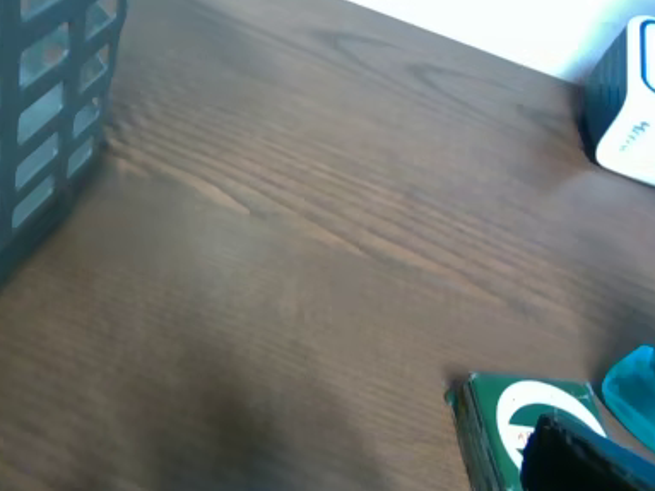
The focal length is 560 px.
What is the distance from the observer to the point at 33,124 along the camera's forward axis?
18.7 cm

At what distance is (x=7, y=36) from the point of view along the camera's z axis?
138 millimetres

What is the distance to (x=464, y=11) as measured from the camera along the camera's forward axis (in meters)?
0.572

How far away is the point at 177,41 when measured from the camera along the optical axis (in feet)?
1.366

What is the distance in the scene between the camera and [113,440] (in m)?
0.210

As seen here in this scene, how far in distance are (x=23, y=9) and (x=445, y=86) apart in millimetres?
411

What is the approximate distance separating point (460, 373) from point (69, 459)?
0.192m

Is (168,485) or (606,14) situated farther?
(606,14)

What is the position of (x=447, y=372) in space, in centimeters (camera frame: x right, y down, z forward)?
(6.0, 6.5, 29.3)

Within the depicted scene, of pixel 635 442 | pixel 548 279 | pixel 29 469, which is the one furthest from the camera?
pixel 548 279

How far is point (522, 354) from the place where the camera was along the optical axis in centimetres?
32.0

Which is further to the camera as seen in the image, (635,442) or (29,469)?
(635,442)

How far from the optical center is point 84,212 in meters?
0.279

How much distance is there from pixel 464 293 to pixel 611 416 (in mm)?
96

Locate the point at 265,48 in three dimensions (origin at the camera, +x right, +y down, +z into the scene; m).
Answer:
(-0.051, -0.161, 0.453)

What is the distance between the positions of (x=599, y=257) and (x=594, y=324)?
6.8cm

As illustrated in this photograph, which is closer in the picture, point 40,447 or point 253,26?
point 40,447

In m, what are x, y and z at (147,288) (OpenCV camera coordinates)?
(-0.088, 0.021, 0.262)

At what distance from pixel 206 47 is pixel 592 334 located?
335mm

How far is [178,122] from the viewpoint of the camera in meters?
0.353

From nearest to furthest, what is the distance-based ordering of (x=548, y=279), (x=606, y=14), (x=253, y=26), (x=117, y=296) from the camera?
(x=117, y=296) → (x=548, y=279) → (x=253, y=26) → (x=606, y=14)

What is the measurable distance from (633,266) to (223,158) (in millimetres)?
293

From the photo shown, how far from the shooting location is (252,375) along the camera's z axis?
0.825 ft
